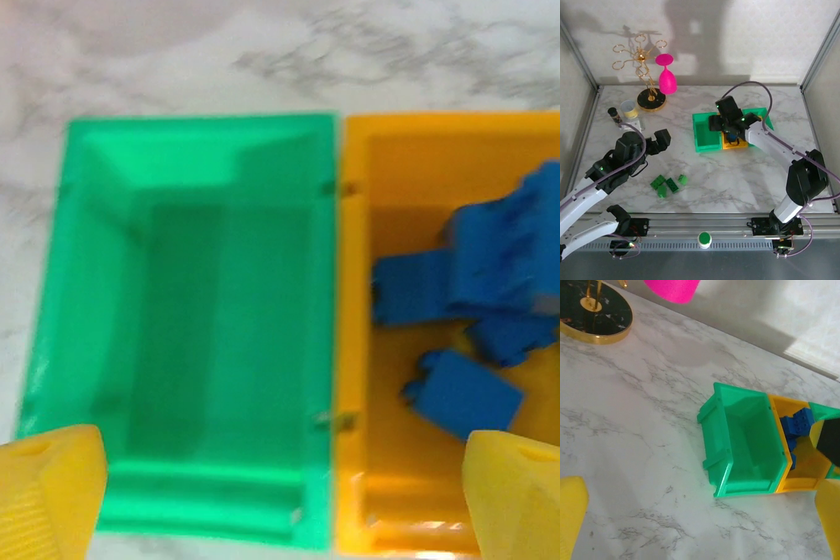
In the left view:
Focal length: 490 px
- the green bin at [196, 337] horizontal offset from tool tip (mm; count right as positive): -49
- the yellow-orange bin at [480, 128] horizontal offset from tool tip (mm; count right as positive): 77
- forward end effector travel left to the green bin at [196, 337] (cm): 15
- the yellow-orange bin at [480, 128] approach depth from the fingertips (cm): 13
